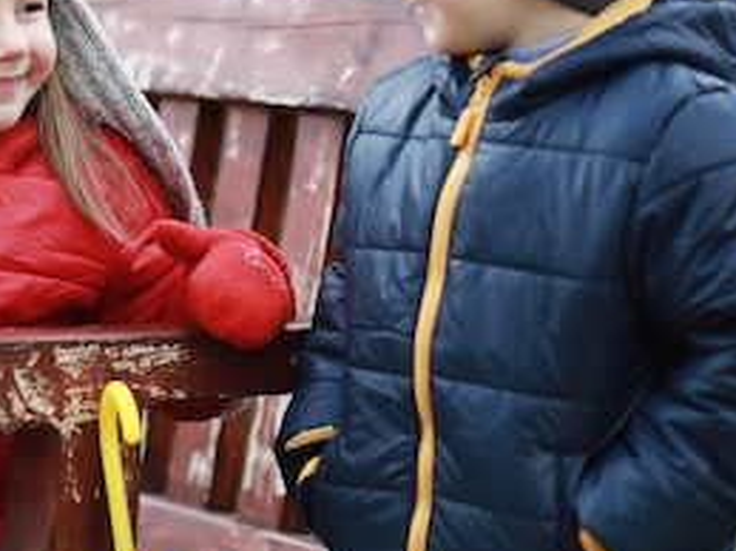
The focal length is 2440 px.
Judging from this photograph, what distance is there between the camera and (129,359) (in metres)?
2.60

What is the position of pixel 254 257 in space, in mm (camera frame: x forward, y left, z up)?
(2741, 128, 21)

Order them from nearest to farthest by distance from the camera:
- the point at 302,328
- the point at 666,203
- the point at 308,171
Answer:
the point at 666,203 < the point at 302,328 < the point at 308,171

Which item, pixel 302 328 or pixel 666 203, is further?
pixel 302 328

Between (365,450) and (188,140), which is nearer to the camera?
(365,450)

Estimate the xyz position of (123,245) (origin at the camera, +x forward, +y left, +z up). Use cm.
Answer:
(287, 29, 3)

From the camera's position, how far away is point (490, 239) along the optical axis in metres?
2.45

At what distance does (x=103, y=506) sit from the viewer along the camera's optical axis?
261 centimetres

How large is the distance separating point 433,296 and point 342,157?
828 mm

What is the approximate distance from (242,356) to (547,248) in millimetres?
446

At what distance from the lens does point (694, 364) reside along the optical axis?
2.34 meters

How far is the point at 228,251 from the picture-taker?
8.96 feet

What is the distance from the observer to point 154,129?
3.01 m

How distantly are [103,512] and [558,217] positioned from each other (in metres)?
0.60

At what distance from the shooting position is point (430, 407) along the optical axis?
8.14 ft

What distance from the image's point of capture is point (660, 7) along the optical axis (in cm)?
247

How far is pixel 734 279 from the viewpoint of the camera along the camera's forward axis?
2312 millimetres

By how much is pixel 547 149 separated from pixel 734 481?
38cm

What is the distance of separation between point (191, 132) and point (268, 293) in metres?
0.92

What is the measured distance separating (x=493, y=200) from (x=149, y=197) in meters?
0.66

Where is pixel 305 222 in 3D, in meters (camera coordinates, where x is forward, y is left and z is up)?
(3.31, 0.08, 0.07)

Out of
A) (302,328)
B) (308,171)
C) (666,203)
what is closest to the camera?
(666,203)
